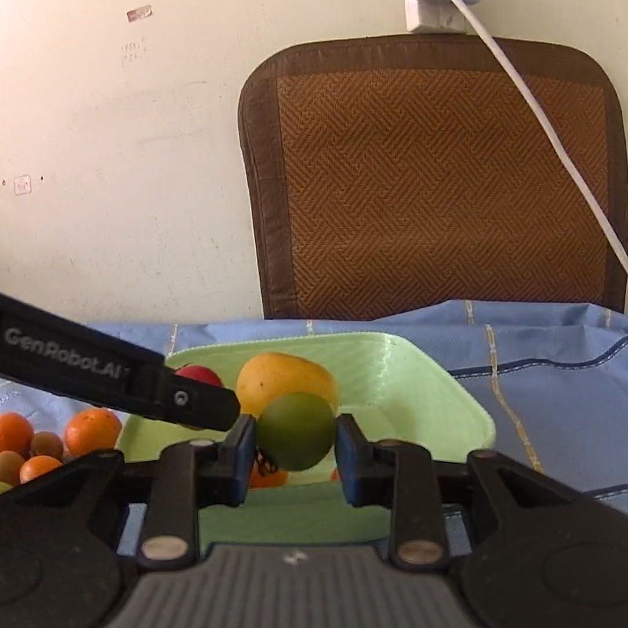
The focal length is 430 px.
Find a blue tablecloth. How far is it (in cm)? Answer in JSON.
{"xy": [591, 402], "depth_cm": 26.7}
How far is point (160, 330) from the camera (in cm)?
46.6
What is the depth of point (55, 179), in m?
0.455
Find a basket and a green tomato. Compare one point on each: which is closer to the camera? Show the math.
Basket: pixel (446, 415), depth ≈ 22.0 cm
Green tomato: pixel (296, 431), depth ≈ 13.5 cm
Depths: 13.5 < 22.0
Answer: green tomato
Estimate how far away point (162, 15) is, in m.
0.367
